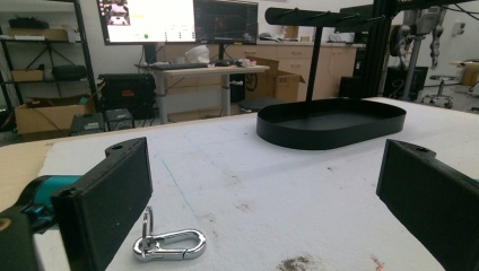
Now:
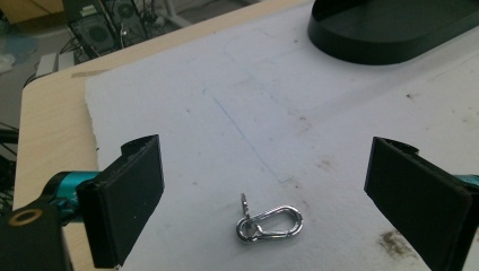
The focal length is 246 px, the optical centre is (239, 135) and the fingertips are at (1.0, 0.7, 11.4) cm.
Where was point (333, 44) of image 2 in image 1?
[274, 133]
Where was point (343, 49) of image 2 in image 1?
[280, 136]
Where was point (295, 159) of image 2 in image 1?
[217, 202]
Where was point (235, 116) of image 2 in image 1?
[175, 172]
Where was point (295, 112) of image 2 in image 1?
[229, 172]
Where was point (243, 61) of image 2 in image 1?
[197, 141]
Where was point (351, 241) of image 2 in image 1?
[251, 265]
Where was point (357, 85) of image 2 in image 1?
[288, 160]
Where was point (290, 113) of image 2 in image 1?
[225, 173]
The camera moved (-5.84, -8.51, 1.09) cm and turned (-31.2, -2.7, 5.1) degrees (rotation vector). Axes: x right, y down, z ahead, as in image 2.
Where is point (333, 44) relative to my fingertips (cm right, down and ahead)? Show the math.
In image 1: (274, 133)
Lens distortion: small
With the camera's turn undone = (274, 133) rotated by (31.2, 2.7, -5.1) degrees = (286, -22)
Shift in y = -22 - 44 = -66 px
Pixels from centre = -22 - 135 = -157 px
Depth = (focal length * move down - pixels from centre * move ahead) / shift = (246 * (-8.51) - (-157) * 1.09) / (-66) = (-2093.46 - (-171.13)) / (-66) = -1922.33 / (-66) = 29.1 cm
Right of the camera: about 11.2 cm
Down from the camera: about -10.9 cm
From the fingertips = (right, down, depth) - fingertips = (11.2, -10.9, 29.1) - (1.0, 0.7, 11.4) = (10.2, -11.6, 17.7) cm
Is that point where the fingertips would close? no
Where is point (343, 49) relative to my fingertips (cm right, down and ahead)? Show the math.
In image 1: (280, 136)
Lens distortion: small
With the camera's turn undone = (280, 136) rotated by (31.2, 2.7, -5.1) degrees = (294, -19)
Shift in y = -19 - 49 = -68 px
Pixels from centre = -19 - 135 = -154 px
Depth = (focal length * move down - pixels from centre * move ahead) / shift = (246 * (-8.51) - (-154) * 1.09) / (-68) = (-2093.46 - (-167.86)) / (-68) = -1925.6 / (-68) = 28.3 cm
Right of the camera: about 12.0 cm
Down from the camera: about -10.0 cm
From the fingertips = (right, down, depth) - fingertips = (12.0, -10.0, 28.3) - (1.0, 0.7, 11.4) = (11.0, -10.7, 16.9) cm
Is that point where the fingertips would close? no
